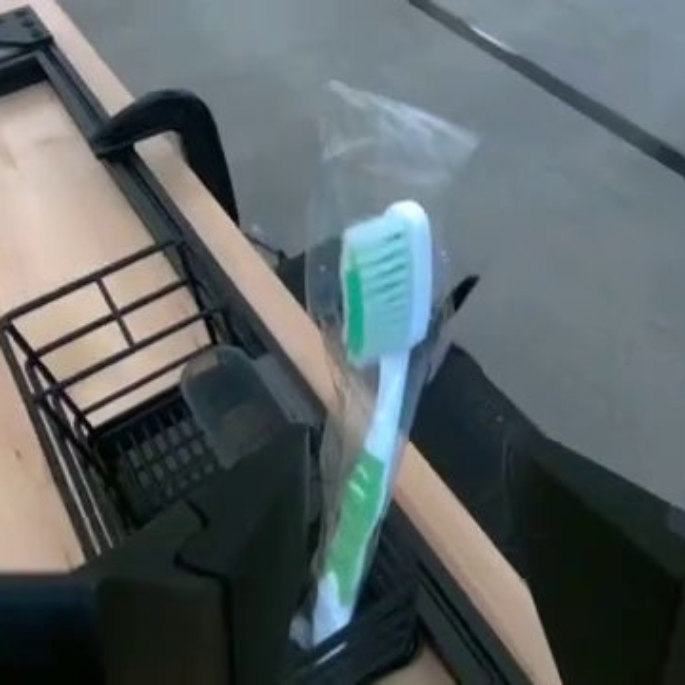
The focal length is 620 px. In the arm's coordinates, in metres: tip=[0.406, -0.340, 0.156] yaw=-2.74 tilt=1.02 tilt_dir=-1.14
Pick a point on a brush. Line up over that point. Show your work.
Brush: pixel (387, 402)
Going straight down, the gripper lands at: (396, 637)
Offset right in the image ≈ -0.003 m
Offset up in the image ≈ 0.022 m
Image right, in the arm's axes = (cos(yaw), sin(yaw)) = (cos(-2.74), sin(-2.74)) = (-0.920, -0.391)
Image up, in the arm's axes = (-sin(yaw), cos(yaw)) = (0.391, -0.920)
Move = offset right × image right + offset up × image up = -0.003 × (-0.920, -0.391) + 0.022 × (0.391, -0.920) = (0.011, -0.019) m
Target = tip + move = (0.406, -0.340) + (0.011, -0.019) = (0.417, -0.359) m
Length of the move = √(0.011² + (-0.019)²) = 0.022 m
Already lined up (within 0.02 m)? 0.022 ≥ 0.02, so no
